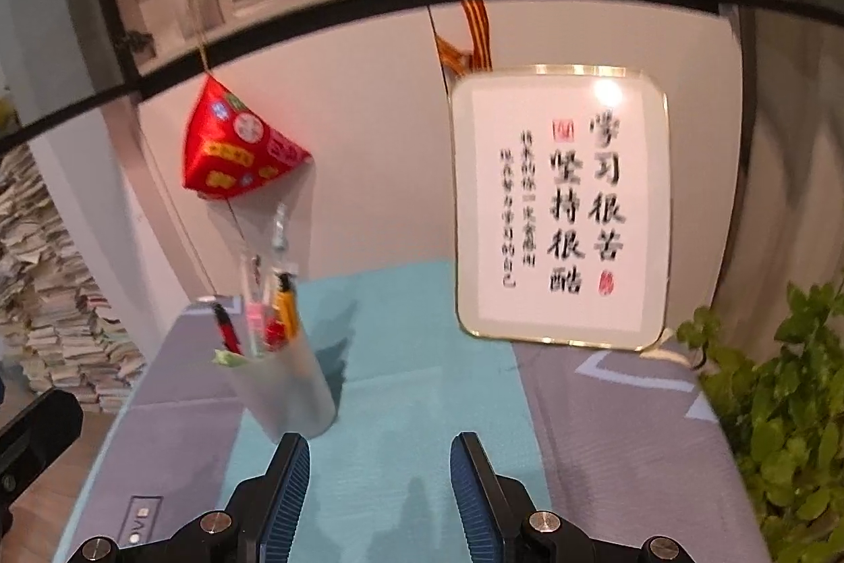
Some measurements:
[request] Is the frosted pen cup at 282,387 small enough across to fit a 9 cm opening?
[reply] yep
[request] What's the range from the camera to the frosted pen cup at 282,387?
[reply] The z-distance from the camera to the frosted pen cup at 282,387 is 0.293 m.
